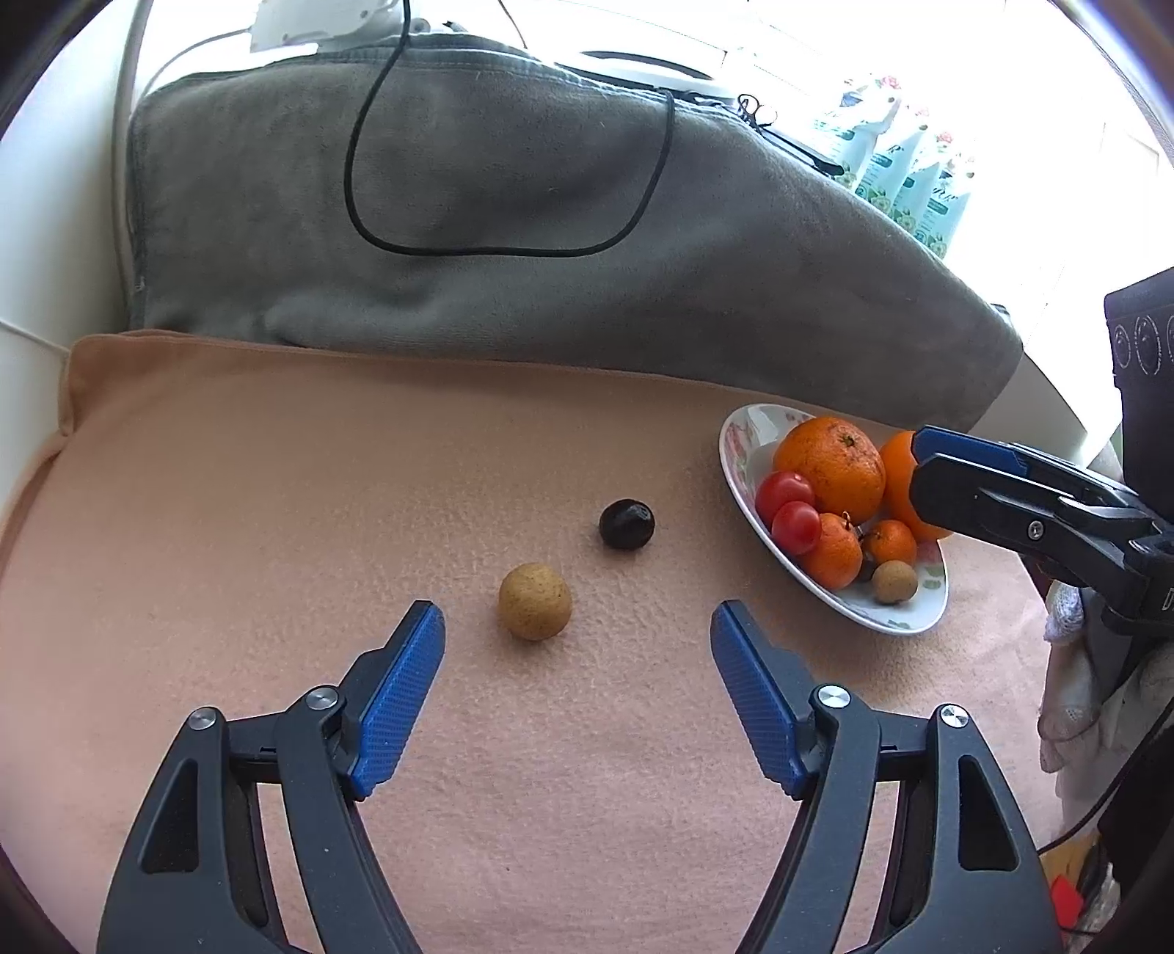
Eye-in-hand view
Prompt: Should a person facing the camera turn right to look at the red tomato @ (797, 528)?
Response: No.

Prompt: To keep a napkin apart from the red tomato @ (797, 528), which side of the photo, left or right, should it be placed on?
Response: Left.

